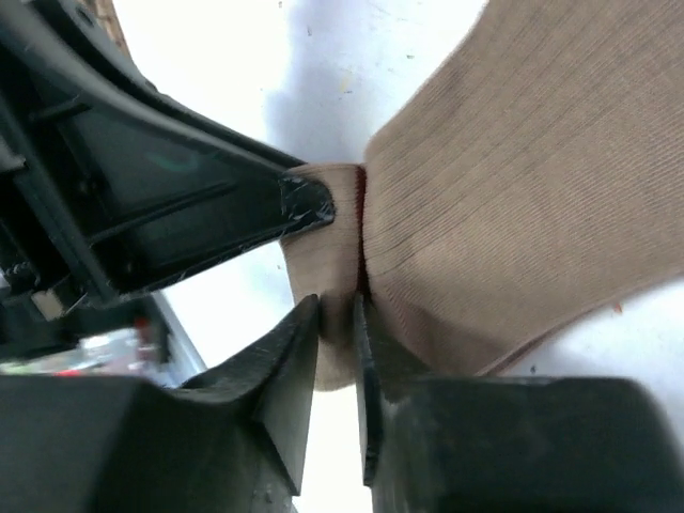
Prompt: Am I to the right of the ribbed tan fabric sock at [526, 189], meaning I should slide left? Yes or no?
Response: no

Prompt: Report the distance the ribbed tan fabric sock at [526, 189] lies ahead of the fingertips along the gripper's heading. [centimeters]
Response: 0.5 cm

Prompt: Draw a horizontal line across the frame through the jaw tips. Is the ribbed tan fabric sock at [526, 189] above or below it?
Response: above

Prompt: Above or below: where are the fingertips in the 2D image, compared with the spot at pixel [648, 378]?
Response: above

